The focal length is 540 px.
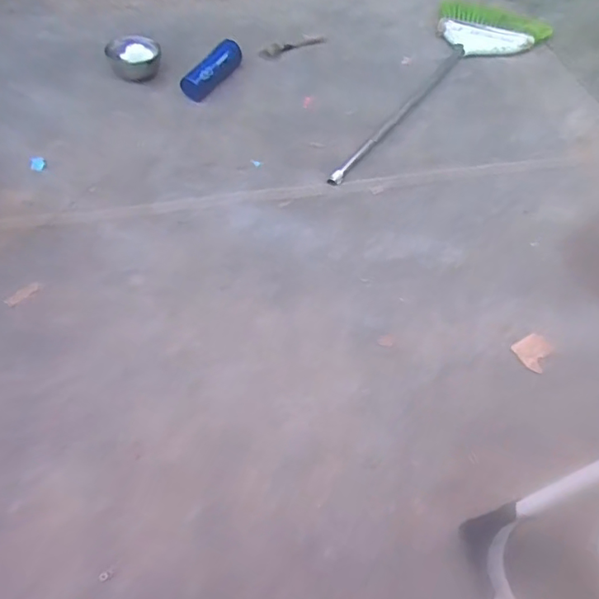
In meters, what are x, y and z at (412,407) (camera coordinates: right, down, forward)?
(0.161, 0.154, 0.765)

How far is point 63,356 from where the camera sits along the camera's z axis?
0.82m

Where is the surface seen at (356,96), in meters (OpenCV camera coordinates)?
(0.124, -0.445, 1.179)

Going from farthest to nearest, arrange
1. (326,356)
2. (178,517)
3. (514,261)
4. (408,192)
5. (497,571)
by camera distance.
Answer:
(408,192) → (514,261) → (326,356) → (178,517) → (497,571)

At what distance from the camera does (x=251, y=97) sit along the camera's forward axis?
1184 millimetres

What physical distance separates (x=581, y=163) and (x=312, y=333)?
0.67m

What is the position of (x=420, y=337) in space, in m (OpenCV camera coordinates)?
(0.189, 0.059, 0.836)

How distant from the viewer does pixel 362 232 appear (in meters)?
0.97

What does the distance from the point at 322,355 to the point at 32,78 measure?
942 millimetres

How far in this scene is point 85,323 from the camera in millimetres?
848

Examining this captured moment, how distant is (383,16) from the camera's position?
4.512 feet

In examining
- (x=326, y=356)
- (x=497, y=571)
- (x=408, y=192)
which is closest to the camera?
(x=497, y=571)

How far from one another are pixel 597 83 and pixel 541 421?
880 mm

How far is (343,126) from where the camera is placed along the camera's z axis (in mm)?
1125

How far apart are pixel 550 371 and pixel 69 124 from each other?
3.442 ft

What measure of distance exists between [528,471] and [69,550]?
57.7 cm

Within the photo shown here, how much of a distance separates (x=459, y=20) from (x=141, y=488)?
126.0 centimetres

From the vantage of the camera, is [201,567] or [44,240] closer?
[201,567]

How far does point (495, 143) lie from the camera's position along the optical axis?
1096 millimetres

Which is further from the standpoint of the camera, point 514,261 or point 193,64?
point 193,64

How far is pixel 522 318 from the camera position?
2.778 feet

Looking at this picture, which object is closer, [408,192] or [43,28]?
[408,192]

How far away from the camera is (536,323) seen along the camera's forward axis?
842mm
